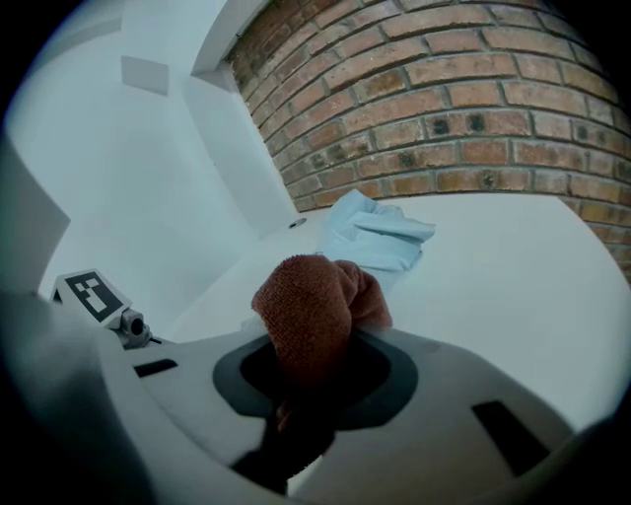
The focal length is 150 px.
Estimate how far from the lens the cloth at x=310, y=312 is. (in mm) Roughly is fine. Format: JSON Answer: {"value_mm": 67}
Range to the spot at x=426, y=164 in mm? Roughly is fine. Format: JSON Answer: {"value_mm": 267}
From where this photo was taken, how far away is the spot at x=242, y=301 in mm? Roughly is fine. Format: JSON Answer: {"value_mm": 269}
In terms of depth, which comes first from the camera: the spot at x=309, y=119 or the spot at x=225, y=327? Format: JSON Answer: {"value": "spot at x=225, y=327"}
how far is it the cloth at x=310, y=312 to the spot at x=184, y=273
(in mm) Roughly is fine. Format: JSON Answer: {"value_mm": 472}
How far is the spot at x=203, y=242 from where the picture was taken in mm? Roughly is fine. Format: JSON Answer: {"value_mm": 385}
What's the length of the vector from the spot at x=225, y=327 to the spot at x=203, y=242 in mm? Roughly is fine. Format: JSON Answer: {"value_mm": 287}
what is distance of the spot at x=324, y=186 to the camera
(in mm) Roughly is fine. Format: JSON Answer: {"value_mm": 467}
